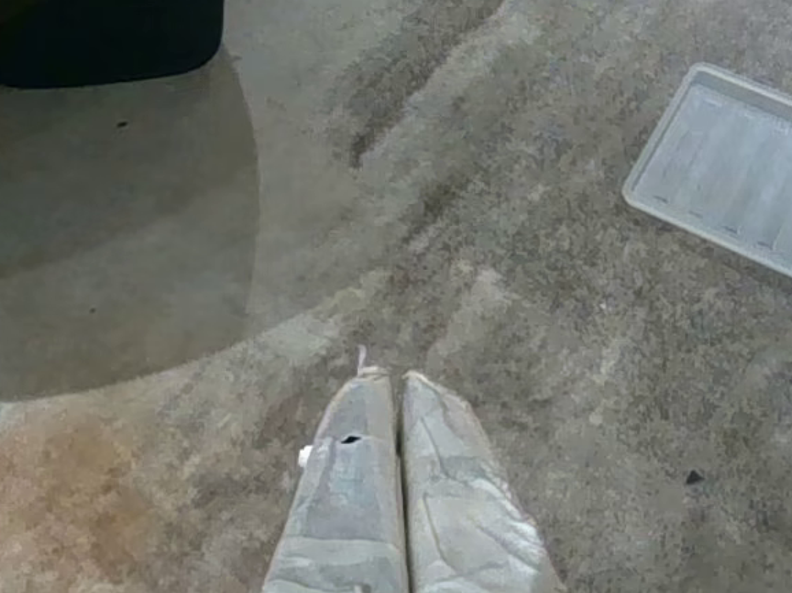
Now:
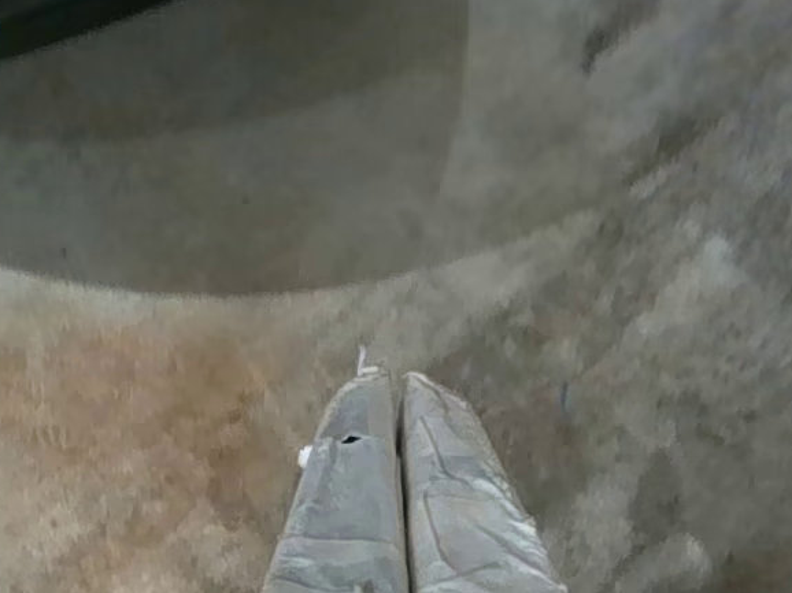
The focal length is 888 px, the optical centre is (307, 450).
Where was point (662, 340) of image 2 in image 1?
[459, 356]
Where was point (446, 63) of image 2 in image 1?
[242, 180]
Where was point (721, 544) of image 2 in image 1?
[544, 511]
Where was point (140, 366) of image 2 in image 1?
[19, 460]
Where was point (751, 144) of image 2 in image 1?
[497, 196]
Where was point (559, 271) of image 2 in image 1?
[363, 319]
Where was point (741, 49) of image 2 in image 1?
[474, 131]
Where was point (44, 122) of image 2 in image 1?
out of view
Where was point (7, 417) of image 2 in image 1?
out of view
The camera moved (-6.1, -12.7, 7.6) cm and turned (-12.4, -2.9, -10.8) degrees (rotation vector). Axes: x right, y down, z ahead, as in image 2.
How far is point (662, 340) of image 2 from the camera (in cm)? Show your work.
Same point in image 1: (459, 356)
Lens distortion: small
With the camera's turn undone = (459, 356) rotated by (12.4, 2.9, 10.8) degrees = (548, 190)
Shift in y = 190 - 340 = -150 px
Pixels from centre = 190 - 450 = -260 px
Depth = (focal length · move down - pixels from centre · move ahead) / shift = (888 · (-12.7) - (-260) · 7.6) / (-150) = (-11277.6 - (-1976)) / (-150) = -9301.6 / (-150) = 62.0 cm
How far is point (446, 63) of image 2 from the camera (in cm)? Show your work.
Same point in image 1: (242, 180)
Lens distortion: small
With the camera's turn undone = (242, 180) rotated by (12.4, 2.9, 10.8) degrees = (359, -51)
Shift in y = -51 - 63 = -114 px
Pixels from centre = -51 - 450 = -501 px
Depth = (focal length · move down - pixels from centre · move ahead) / shift = (888 · (-12.7) - (-501) · 7.6) / (-114) = (-11277.6 - (-3807.6)) / (-114) = -7470 / (-114) = 65.5 cm
